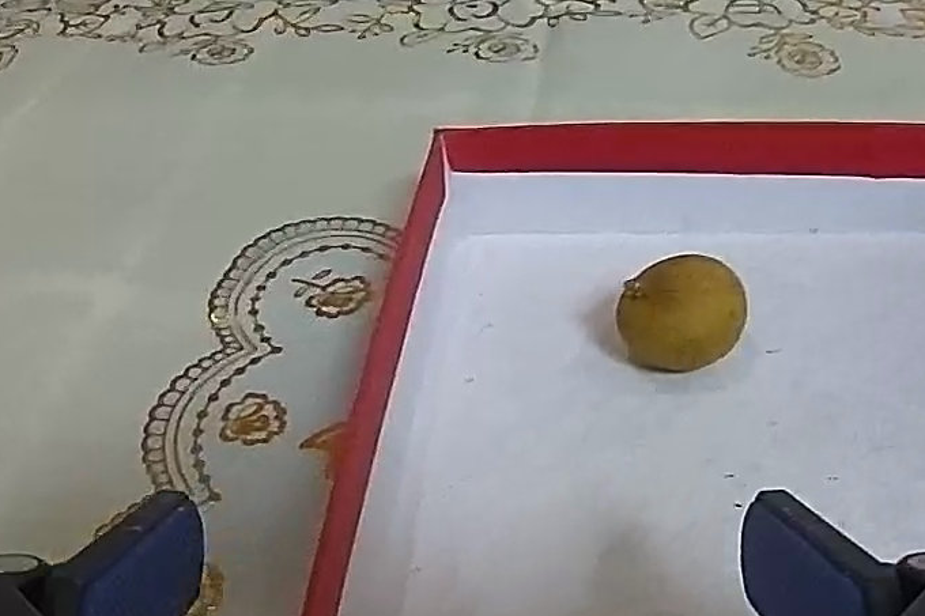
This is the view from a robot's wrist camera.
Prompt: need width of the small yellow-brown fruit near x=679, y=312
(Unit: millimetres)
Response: I'd put it at 32 mm.

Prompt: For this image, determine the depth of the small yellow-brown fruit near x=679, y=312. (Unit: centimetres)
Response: Somewhere near 23.5 cm.

